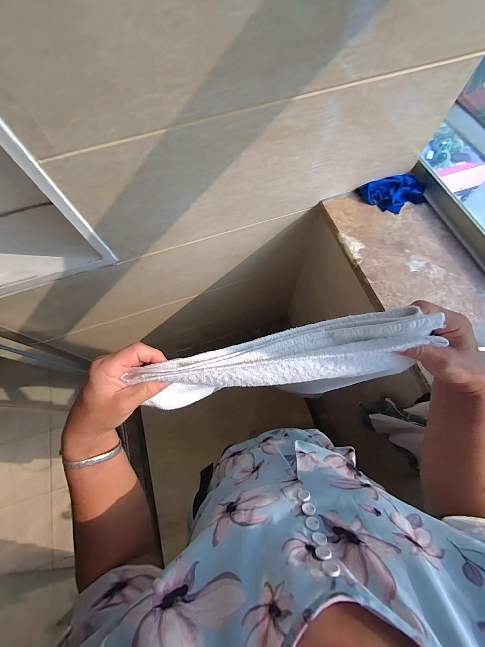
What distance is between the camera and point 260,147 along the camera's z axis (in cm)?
57.1

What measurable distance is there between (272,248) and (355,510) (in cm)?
125.5

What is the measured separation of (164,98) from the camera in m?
0.44

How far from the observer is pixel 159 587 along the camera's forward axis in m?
0.20

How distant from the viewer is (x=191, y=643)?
0.551 ft

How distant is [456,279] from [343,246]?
1.016 ft

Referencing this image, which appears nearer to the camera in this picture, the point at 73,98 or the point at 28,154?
the point at 73,98

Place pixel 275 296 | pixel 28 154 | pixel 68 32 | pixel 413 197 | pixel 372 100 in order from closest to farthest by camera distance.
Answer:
pixel 68 32
pixel 28 154
pixel 372 100
pixel 413 197
pixel 275 296

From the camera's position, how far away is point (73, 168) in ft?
1.68

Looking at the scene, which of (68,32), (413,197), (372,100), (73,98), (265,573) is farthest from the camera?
(413,197)

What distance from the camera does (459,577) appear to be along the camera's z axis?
18.9 cm

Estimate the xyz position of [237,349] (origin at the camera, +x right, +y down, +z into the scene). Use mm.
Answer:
(-6, 30, 288)

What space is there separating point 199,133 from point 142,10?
180 millimetres

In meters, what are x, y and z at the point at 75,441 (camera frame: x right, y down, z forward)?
(-0.187, 0.132, 0.277)

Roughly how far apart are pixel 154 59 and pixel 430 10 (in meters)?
0.49

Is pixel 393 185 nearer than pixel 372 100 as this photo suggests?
No

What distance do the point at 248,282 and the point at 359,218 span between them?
81.9 centimetres

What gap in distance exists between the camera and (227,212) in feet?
2.37

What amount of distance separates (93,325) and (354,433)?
1333mm

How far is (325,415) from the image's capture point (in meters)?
1.48

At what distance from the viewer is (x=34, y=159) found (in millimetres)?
475

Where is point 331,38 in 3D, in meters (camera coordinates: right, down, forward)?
(0.155, -0.496, 0.431)

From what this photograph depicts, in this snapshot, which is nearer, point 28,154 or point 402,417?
point 28,154
